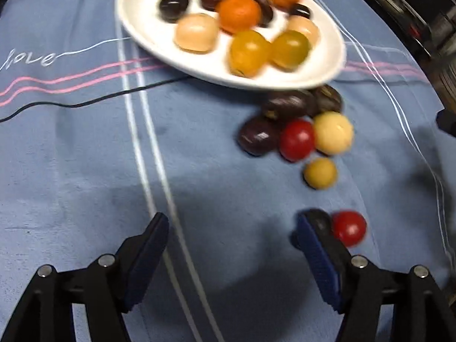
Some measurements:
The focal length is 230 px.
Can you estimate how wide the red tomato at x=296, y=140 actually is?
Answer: approx. 1.1 in
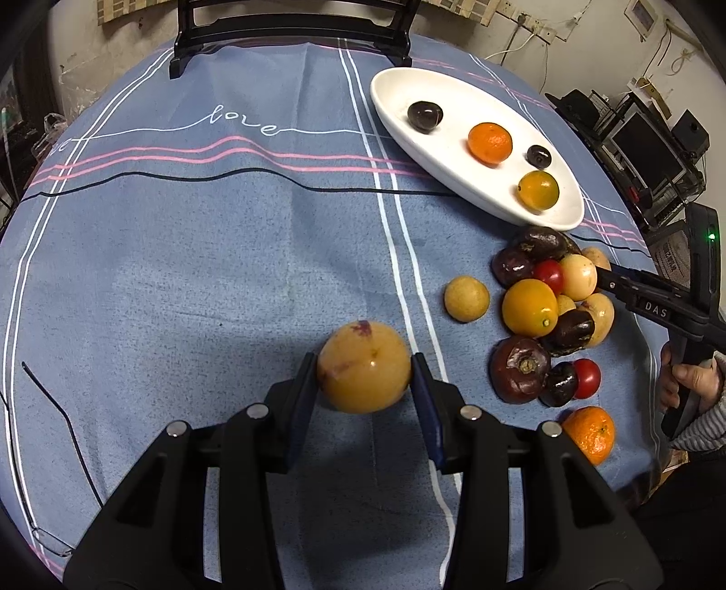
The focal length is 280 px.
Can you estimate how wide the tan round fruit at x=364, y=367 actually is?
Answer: approx. 1.5 in
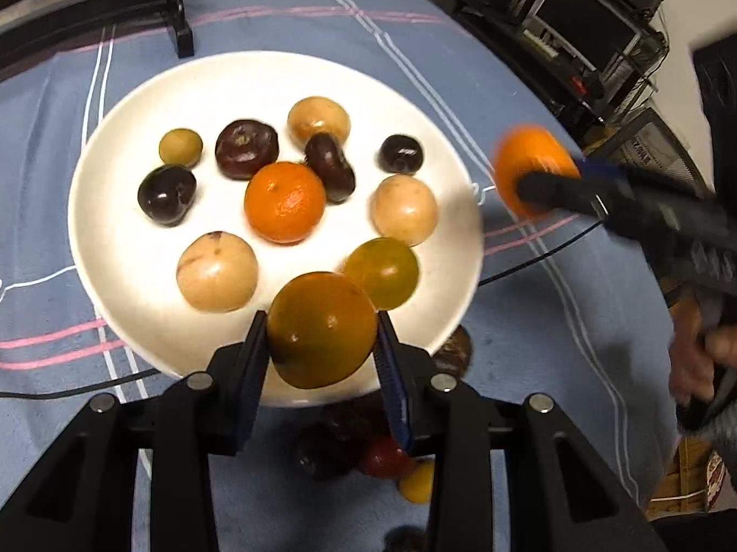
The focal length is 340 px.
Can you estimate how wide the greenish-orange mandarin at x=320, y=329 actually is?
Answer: approx. 1.4 in
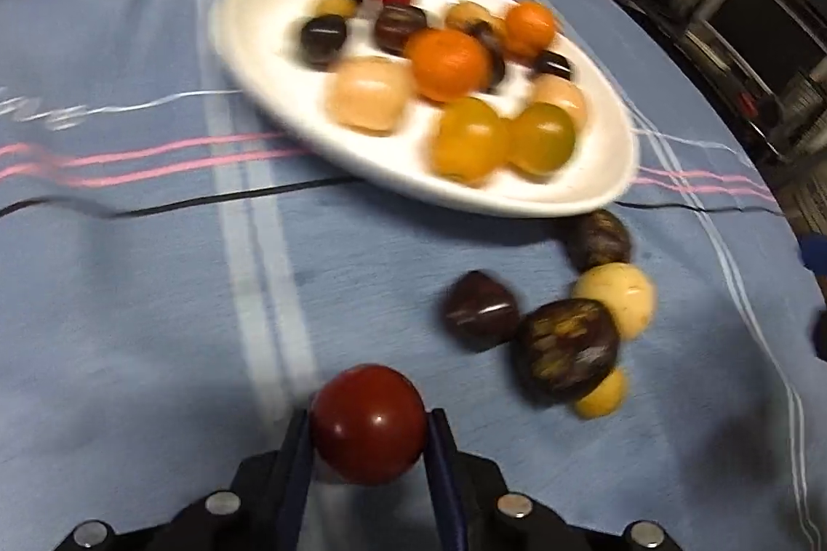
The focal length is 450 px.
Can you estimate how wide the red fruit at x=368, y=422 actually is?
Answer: approx. 1.2 in
